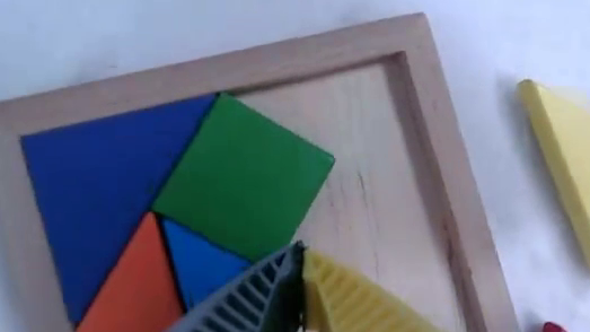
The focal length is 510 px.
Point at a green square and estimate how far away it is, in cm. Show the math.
Pixel: (247, 180)
Endpoints: (186, 149), (303, 217)
Span in pixels = √((303 - 186)² + (217 - 149)²) = 135 px
Actual span ≈ 3.5 cm
Distance = focal length × actual span / span in pixels = 510 × 3.5 / 135 = 13.2 cm
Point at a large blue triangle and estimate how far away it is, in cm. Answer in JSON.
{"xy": [99, 172], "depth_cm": 12.7}
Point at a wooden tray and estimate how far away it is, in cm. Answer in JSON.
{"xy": [397, 213], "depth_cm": 14.8}
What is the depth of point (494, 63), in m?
0.16
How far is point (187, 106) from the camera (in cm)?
13.1
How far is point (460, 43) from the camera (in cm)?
15.5
